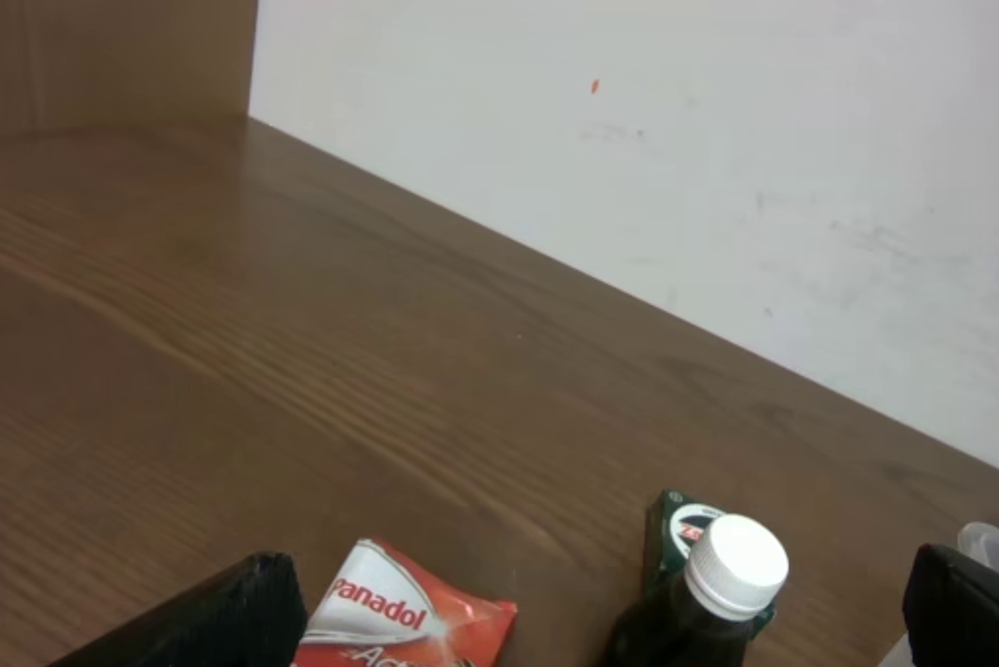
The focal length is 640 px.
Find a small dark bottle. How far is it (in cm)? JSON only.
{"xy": [673, 656], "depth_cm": 21.6}
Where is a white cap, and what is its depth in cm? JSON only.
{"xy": [738, 563], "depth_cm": 20.4}
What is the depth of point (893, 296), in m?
0.557
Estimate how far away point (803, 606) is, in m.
0.356
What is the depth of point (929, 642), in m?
0.089
